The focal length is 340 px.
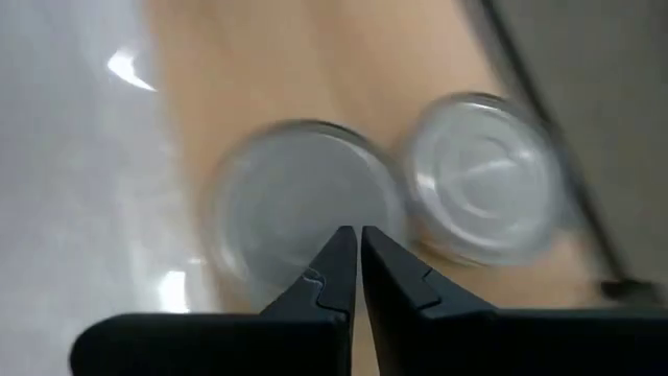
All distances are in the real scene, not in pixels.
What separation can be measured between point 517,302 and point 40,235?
26.0cm

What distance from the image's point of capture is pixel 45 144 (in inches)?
7.15

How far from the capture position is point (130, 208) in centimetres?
17.8

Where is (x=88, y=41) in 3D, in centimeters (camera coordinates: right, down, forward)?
(-13.7, -8.2, 18.9)

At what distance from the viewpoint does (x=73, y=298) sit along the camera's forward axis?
17.8cm

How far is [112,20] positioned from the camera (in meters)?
0.19

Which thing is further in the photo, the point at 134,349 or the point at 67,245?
the point at 67,245

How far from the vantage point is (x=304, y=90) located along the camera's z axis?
194 millimetres

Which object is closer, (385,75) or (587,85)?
(385,75)

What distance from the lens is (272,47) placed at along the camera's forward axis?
0.20 m

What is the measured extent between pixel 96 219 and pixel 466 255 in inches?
7.37

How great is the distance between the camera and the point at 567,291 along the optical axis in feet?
0.63

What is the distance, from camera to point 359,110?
0.20m

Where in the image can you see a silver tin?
(303,214)

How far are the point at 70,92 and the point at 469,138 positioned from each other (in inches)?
8.40

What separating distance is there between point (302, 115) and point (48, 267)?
158 millimetres

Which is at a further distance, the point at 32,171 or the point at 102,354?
the point at 32,171

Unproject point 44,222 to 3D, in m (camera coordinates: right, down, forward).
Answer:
(-0.155, 0.019, 0.181)
